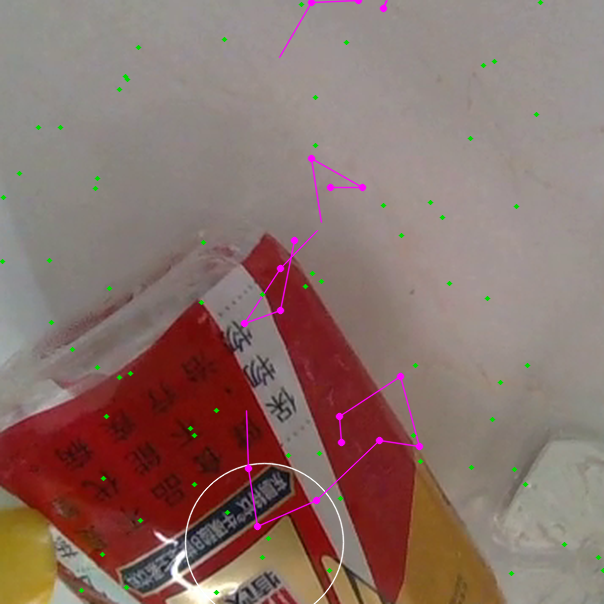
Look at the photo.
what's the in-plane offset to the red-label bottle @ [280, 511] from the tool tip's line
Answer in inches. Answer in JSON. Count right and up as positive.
{"right_in": -0.4, "up_in": 0.1}
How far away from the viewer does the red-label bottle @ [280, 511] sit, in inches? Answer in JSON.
{"result_in": 3.7}
